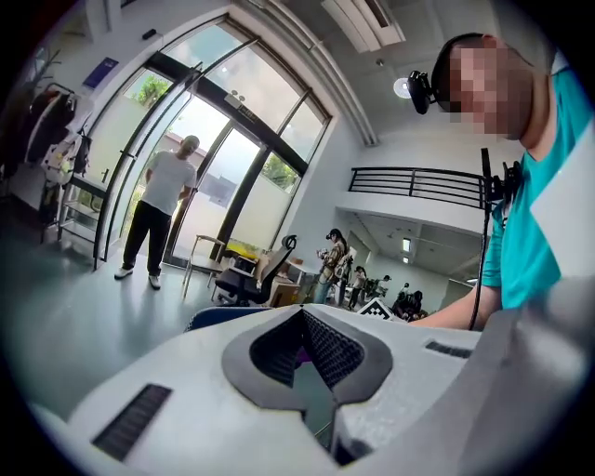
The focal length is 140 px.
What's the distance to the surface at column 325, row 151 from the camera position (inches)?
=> 112 in.
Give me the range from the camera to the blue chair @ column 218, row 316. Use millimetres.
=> 308 mm.
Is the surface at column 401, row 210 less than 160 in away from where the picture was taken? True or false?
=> True.
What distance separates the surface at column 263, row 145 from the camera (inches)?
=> 88 in.
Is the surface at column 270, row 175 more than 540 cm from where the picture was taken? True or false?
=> False.
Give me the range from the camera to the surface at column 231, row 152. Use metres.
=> 1.94 m.
